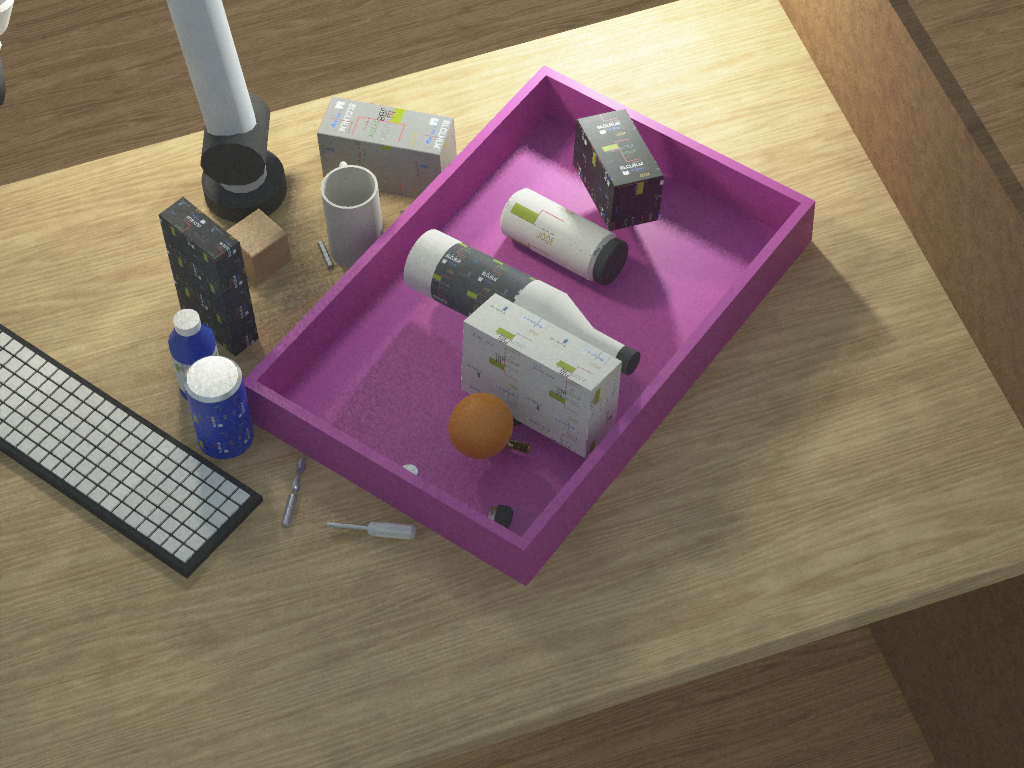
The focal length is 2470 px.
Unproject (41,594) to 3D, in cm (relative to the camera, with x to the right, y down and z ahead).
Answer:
(-52.6, 23.5, 275.9)

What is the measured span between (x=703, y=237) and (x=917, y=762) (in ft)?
3.190

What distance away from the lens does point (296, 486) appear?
2.823m

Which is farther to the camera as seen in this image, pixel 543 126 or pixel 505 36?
pixel 505 36

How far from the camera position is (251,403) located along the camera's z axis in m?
2.851

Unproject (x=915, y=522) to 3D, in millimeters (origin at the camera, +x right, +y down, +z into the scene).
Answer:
(454, 156, 2773)

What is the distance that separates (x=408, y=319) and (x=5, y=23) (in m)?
0.583

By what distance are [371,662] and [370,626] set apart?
1.79 inches

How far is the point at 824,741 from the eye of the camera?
11.783ft

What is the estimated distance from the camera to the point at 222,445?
9.283 feet

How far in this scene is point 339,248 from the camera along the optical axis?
2.994 metres

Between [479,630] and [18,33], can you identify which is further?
[18,33]

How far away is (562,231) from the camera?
2959 millimetres

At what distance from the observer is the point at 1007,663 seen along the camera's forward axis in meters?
3.134

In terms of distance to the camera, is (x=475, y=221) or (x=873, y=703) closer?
(x=475, y=221)

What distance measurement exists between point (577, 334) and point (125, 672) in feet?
2.083

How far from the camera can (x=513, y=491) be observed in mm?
2814
